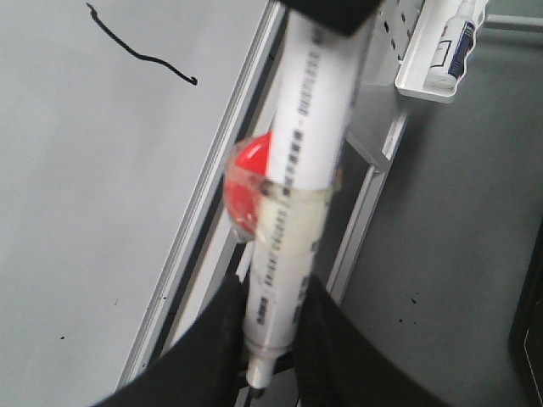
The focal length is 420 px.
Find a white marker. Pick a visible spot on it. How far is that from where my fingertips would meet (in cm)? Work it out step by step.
Where the fingertips would meet: at (270, 305), depth ≈ 11.6 cm
White marker: at (321, 59), depth ≈ 6.7 cm
Ahead = object depth - fingertip depth = 6.7 - 11.6 = -4.9 cm
Right of the fingertips ≈ 0.8 cm
Down from the fingertips ≈ -5.3 cm
Straight-line distance = sqrt(ahead^2 + right^2 + down^2) = sqrt((-4.9)^2 + 0.8^2 + (-5.3)^2) = 7.3 cm
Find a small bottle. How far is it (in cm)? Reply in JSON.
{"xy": [455, 44], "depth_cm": 56.4}
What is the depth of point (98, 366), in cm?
27.4
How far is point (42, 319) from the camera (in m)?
0.229
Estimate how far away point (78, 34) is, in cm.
20.1
